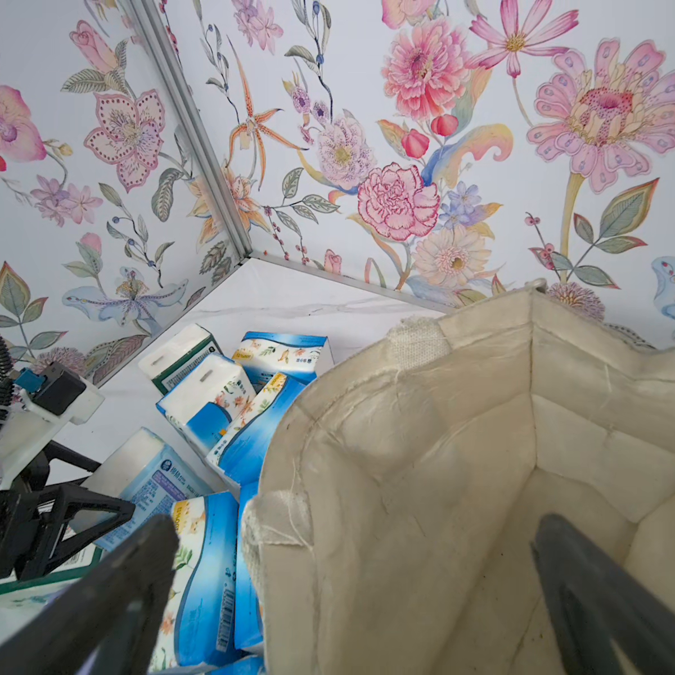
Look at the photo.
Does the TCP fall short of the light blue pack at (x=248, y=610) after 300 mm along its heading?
No
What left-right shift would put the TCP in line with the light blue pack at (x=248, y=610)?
Close to 9.3 cm to the left.
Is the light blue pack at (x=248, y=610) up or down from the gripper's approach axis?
Go down.
